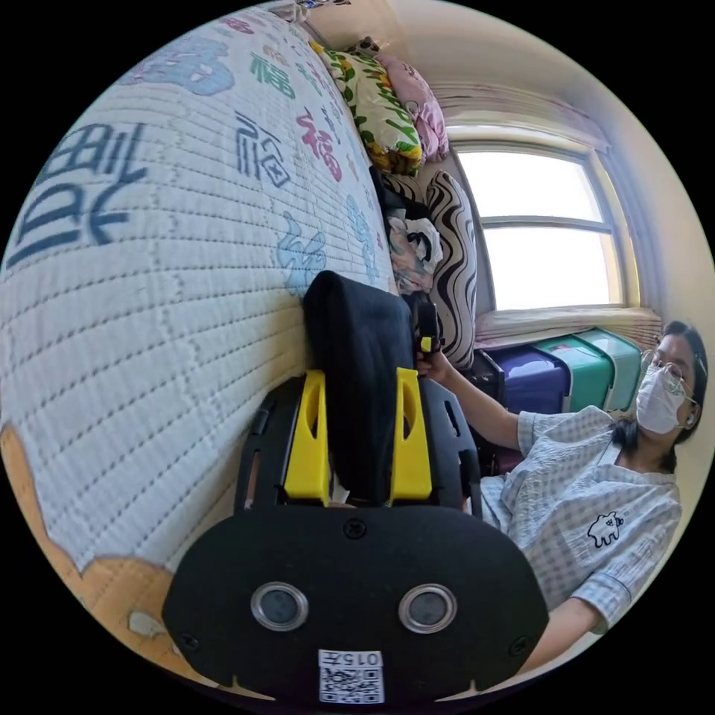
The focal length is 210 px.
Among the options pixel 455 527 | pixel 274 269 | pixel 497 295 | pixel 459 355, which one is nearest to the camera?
pixel 455 527

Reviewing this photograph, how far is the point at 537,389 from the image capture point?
0.772 meters

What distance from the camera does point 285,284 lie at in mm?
131

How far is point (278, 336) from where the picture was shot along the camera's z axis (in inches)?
4.81

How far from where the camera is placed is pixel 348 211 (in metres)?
0.257

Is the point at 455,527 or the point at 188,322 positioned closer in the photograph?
the point at 455,527

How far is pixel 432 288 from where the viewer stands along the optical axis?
758mm

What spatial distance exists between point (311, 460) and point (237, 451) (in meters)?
0.043

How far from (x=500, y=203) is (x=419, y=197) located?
92.1cm

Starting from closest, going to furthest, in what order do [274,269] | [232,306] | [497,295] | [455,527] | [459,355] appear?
[455,527] → [232,306] → [274,269] → [459,355] → [497,295]

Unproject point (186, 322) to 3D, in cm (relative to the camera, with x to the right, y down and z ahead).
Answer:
(-7.1, -1.7, 6.6)

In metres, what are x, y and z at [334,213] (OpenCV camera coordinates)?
(-0.031, -0.184, 0.213)

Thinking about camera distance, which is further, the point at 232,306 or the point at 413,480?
the point at 232,306

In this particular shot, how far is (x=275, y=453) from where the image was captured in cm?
7.2

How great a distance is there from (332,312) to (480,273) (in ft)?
4.679

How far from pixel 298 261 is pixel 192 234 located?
3.49 inches

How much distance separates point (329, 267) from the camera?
194 mm

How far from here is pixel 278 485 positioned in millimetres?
62

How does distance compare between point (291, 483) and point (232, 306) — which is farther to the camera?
point (232, 306)

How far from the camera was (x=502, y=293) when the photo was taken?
1.293 metres

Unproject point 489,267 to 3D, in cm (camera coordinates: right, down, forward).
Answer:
(86.2, -65.0, 114.9)

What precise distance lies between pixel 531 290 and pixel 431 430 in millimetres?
1846

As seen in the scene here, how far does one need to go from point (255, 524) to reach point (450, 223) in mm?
1062
